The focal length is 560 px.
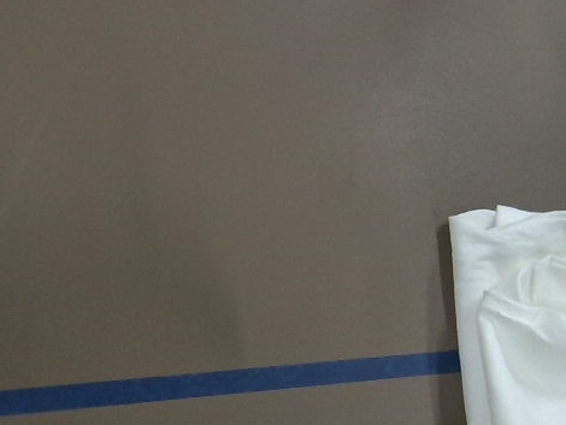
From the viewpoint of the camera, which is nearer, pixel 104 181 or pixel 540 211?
pixel 104 181

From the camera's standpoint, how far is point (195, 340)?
248 millimetres

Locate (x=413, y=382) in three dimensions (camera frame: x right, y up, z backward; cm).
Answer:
(6.0, -7.8, -25.5)

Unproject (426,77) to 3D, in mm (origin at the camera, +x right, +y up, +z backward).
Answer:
(77, 72, -298)

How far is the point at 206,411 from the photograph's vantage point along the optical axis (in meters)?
0.240

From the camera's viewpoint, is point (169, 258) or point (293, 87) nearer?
point (169, 258)

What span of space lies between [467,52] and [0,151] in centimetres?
24.4

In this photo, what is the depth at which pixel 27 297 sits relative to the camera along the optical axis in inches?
9.58

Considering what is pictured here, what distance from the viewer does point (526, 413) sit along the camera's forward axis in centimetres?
25.4

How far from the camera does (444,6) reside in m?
0.313

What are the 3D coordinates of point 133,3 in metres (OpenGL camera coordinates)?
(-0.076, 0.107, -0.287)

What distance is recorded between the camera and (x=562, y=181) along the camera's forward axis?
295mm

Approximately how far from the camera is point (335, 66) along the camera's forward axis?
0.959 ft

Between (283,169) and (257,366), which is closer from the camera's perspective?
(257,366)

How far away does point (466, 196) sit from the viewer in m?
0.283

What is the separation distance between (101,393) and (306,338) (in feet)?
0.295

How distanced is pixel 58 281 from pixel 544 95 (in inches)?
10.60

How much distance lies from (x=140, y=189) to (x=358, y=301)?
115mm

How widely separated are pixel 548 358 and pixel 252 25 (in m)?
0.222

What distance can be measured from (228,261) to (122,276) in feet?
0.155

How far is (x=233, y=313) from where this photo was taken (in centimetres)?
25.3
